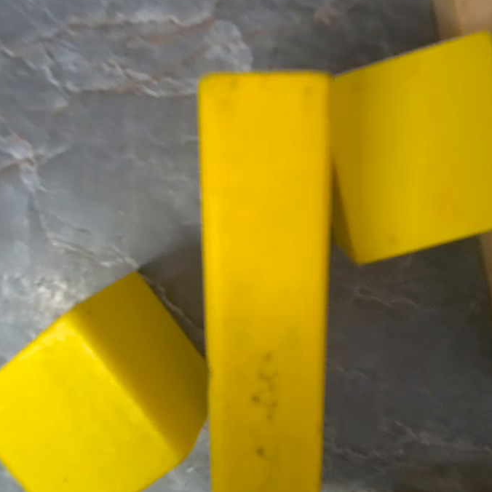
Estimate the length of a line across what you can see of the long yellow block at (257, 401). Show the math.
True span ~ 1.5 cm
Endpoints: (210, 402), (323, 401)
Span in pixels = sqrt((323 - 210)**2 + (402 - 401)**2) = 113 px
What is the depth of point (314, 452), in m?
0.068
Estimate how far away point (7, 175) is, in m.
0.103
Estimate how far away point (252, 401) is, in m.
0.066
